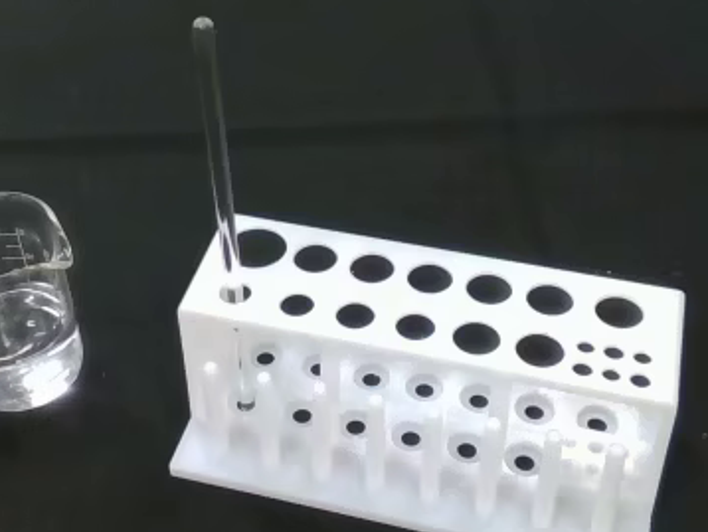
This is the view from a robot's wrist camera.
The white test tube rack is roughly 13.1 centimeters across.
The length of the white test tube rack is about 22.6 centimeters.
